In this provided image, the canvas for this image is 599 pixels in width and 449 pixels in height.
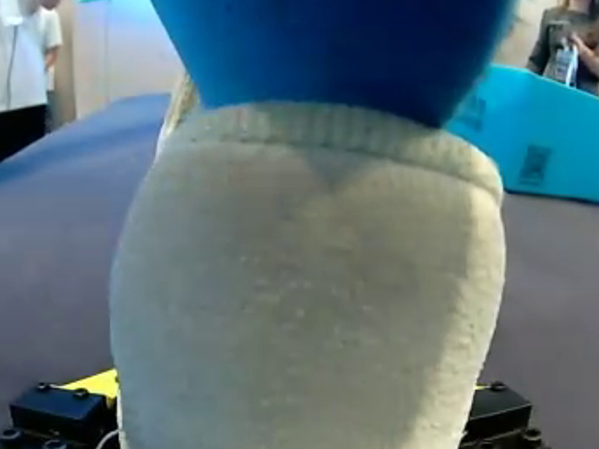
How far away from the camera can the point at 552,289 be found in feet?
0.711

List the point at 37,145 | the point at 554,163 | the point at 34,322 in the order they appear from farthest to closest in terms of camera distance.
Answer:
the point at 37,145 → the point at 554,163 → the point at 34,322

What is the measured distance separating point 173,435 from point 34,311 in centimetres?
16.5

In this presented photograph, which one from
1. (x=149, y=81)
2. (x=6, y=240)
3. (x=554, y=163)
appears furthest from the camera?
(x=149, y=81)

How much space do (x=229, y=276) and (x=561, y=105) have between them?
1.467 ft

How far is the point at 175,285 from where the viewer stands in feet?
0.171

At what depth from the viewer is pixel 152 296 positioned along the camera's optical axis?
0.053 metres

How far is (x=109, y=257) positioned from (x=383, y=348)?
8.31 inches

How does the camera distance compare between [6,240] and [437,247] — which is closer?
[437,247]

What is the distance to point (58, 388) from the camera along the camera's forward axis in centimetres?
7.3

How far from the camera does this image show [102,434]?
69 millimetres

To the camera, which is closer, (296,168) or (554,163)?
(296,168)

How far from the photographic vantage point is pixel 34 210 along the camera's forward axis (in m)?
0.263

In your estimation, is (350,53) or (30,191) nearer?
(350,53)

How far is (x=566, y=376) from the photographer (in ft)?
0.480

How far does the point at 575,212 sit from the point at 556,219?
0.212 feet

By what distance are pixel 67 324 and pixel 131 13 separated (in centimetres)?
191.9

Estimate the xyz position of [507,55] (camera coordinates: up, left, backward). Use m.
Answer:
(0.846, -1.054, -1.493)

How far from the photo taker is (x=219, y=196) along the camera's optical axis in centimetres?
5.1

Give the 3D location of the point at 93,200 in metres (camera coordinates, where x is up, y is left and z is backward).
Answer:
(0.022, 0.180, -0.287)

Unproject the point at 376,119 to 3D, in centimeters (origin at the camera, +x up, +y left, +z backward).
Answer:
(1.5, -1.1, -5.2)

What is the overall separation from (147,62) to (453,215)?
6.525 feet

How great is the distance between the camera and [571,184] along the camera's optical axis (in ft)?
1.247
